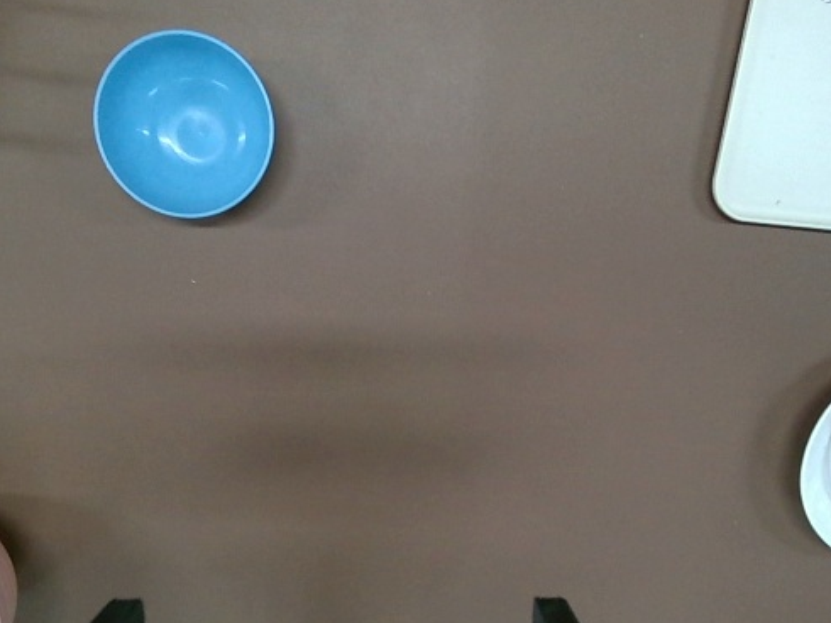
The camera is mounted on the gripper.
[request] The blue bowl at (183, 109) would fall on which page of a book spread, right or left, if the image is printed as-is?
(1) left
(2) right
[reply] 1
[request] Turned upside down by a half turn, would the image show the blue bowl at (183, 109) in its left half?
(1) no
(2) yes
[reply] 1
